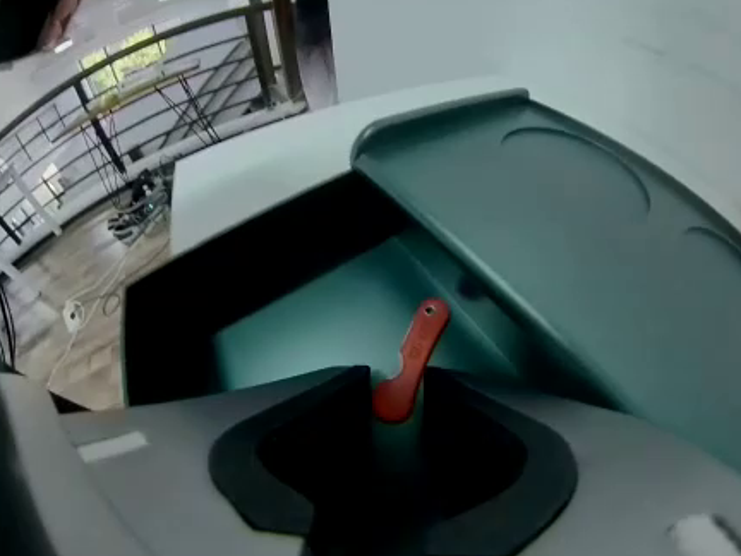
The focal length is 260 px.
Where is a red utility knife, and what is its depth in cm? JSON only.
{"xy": [397, 405], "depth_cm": 10.0}
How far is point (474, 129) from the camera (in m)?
0.131
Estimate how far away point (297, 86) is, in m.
1.867
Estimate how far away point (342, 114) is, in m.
0.304
